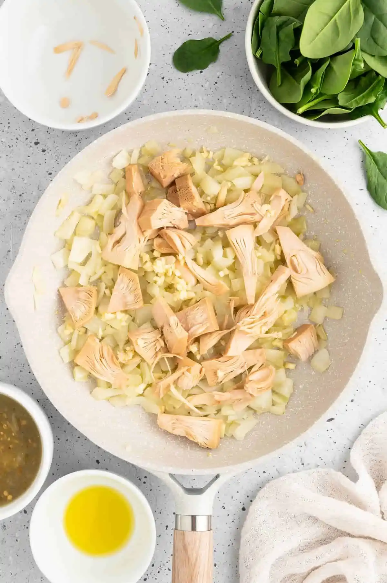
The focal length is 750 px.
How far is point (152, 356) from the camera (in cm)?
59.8
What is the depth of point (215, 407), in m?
0.608
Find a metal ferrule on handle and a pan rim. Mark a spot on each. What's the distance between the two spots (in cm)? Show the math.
Metal ferrule on handle: at (193, 523), depth: about 56.3 cm
Pan rim: at (155, 118), depth: about 58.0 cm
Offset in the image plane: about 31.0 cm
Depth offset = 58.0 - 56.3 = 1.7 cm
Distance = sqrt(offset in the image plane^2 + depth offset^2) = sqrt(31.0^2 + 1.7^2) = 31.0 cm
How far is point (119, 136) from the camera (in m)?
0.590
